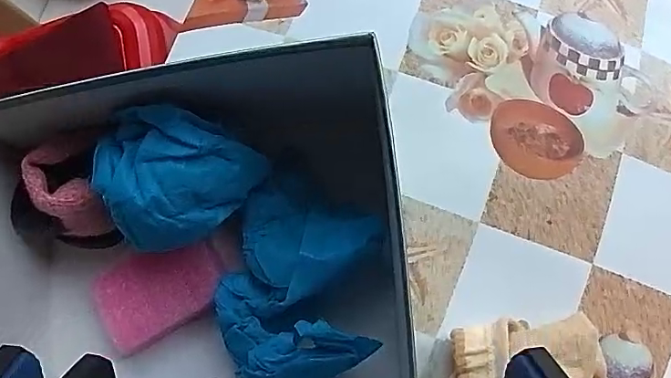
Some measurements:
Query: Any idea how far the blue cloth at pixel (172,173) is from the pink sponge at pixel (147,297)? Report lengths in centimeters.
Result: 7.9
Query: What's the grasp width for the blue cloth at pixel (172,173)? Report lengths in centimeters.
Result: 6.9
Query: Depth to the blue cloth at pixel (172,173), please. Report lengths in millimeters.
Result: 236
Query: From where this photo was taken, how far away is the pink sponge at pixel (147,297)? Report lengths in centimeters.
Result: 28.0
